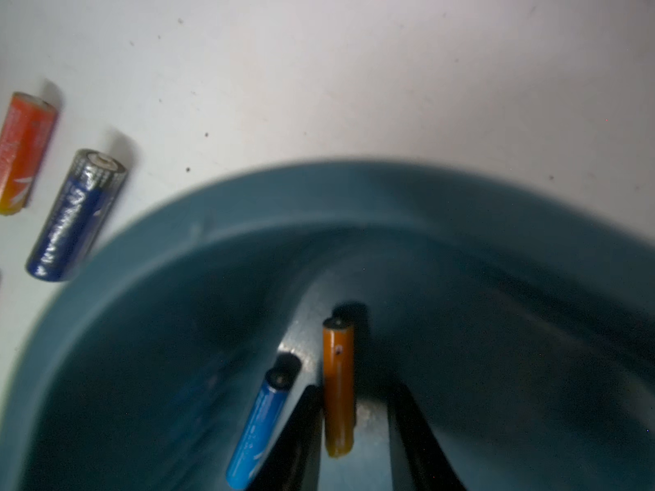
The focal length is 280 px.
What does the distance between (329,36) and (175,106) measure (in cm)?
5.2

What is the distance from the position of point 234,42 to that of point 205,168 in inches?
1.43

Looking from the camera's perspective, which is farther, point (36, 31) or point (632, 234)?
point (36, 31)

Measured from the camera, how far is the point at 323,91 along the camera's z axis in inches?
3.23

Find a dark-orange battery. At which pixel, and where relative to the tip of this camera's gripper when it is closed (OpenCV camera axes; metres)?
(338, 383), offset (-0.004, -0.011, -0.009)

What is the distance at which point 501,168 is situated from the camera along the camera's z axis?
76mm

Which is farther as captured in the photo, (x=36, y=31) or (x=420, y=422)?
(x=36, y=31)

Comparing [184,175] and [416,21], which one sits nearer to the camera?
[416,21]

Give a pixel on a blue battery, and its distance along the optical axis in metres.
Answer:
(258,429), 0.096 metres

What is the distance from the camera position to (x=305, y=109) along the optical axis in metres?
0.08

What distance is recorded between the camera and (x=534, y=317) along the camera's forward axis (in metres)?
0.08

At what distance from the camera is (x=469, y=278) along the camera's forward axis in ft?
0.26

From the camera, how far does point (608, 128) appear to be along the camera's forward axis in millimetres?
69

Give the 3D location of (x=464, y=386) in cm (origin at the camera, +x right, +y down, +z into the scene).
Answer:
(4.4, 4.2, 8.6)

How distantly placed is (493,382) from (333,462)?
0.06 metres

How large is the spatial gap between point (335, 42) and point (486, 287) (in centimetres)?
8.0

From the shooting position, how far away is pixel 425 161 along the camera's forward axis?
80mm

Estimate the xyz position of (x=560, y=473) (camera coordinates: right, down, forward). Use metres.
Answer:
(0.075, 0.068, 0.083)

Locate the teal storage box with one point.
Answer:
(337, 186)

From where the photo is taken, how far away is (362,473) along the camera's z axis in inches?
3.87
